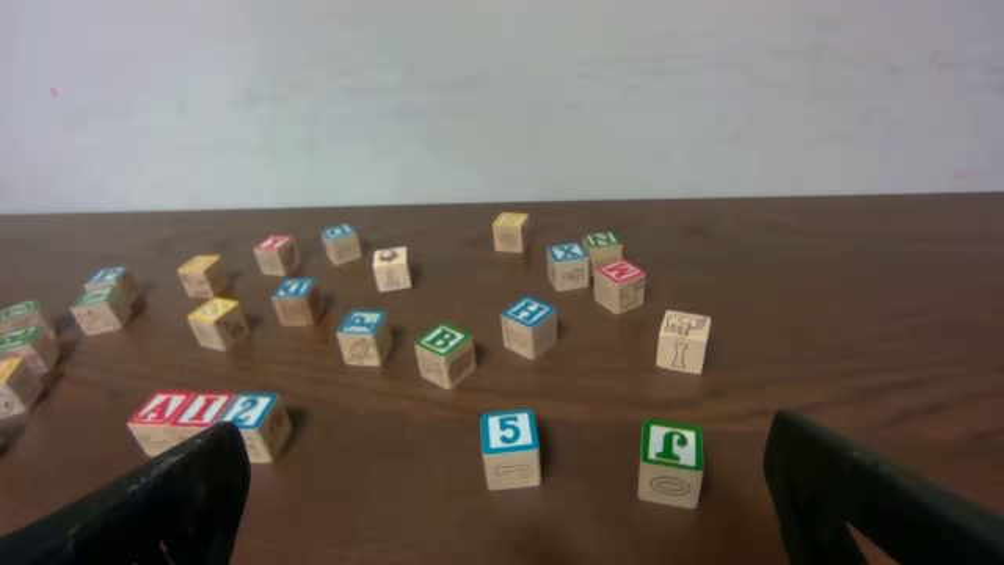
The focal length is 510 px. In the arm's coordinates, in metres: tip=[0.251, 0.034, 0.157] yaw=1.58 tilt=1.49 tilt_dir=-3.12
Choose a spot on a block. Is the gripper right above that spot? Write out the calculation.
Block: pixel (670, 476)
Spot straight below the gripper: below the picture
Offset right in the picture ~ 0.072 m
Offset up in the picture ~ 0.110 m
Picture right, in the arm's axes = (cos(yaw), sin(yaw)) = (cos(1.58), sin(1.58)) = (-0.009, 1.000)
Picture up, in the arm's axes = (-sin(yaw), cos(yaw)) = (-1.000, -0.009)
Move = offset right * picture right + offset up * picture up = 0.072 * (-0.009, 1.000) + 0.110 * (-1.000, -0.009) = (-0.111, 0.071) m
Goal = tip + move = (0.251, 0.034) + (-0.111, 0.071) = (0.140, 0.105) m
Distance to move = sqrt((-0.111)**2 + 0.071**2) = 0.132 m
Lined up (within 0.02 m)? 0.132 >= 0.02, so no
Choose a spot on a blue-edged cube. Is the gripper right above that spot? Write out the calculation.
Blue-edged cube: pixel (531, 314)
Spot straight below the gripper: below the picture
Offset right in the picture ~ 0.009 m
Offset up in the picture ~ 0.246 m
Picture right, in the arm's axes = (cos(yaw), sin(yaw)) = (cos(1.58), sin(1.58)) = (-0.009, 1.000)
Picture up, in the arm's axes = (-sin(yaw), cos(yaw)) = (-1.000, -0.009)
Move = offset right * picture right + offset up * picture up = 0.009 * (-0.009, 1.000) + 0.246 * (-1.000, -0.009) = (-0.246, 0.007) m
Goal = tip + move = (0.251, 0.034) + (-0.246, 0.007) = (0.005, 0.041) m
Distance to move = sqrt((-0.246)**2 + 0.007**2) = 0.246 m
Lined up (within 0.02 m)? 0.246 >= 0.02, so no
